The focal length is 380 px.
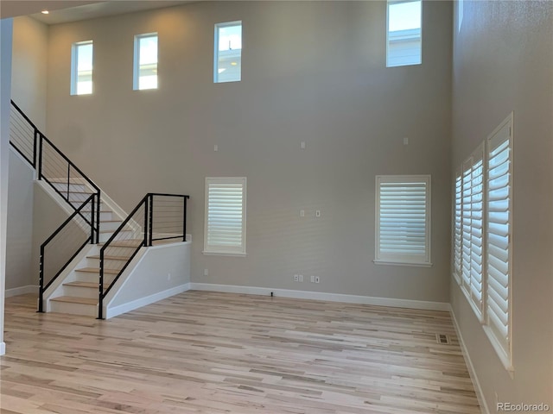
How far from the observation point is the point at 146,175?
7.82 m

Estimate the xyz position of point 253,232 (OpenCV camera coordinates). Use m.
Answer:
(-0.43, 0.48, 7.14)

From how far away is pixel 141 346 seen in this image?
4.38 meters

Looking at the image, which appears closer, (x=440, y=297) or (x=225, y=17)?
(x=440, y=297)

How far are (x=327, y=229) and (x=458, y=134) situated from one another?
2601mm

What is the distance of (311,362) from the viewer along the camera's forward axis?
3.94 metres

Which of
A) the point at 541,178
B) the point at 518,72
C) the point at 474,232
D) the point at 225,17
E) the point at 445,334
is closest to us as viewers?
the point at 541,178

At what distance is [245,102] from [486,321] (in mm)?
5635

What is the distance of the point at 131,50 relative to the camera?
8086mm

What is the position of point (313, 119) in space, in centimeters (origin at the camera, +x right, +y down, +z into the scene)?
(66, -158, 683)

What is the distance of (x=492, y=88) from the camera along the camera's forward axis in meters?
2.86

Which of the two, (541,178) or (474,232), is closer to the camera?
(541,178)

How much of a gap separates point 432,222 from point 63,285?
6019mm

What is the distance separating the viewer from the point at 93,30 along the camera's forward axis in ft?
27.5

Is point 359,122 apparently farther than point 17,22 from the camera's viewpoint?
No

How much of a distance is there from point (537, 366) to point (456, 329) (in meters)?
3.59

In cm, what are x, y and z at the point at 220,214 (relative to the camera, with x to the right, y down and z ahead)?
(-108, 14, 735)

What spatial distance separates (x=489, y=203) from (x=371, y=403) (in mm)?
1838

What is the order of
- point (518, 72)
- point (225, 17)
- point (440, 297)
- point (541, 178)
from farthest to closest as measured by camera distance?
point (225, 17) > point (440, 297) > point (518, 72) > point (541, 178)

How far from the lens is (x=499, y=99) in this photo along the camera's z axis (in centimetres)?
259

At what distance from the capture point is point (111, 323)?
17.2ft

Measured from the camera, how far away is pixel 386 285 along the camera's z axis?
6.39 metres

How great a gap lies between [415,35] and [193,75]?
419 cm
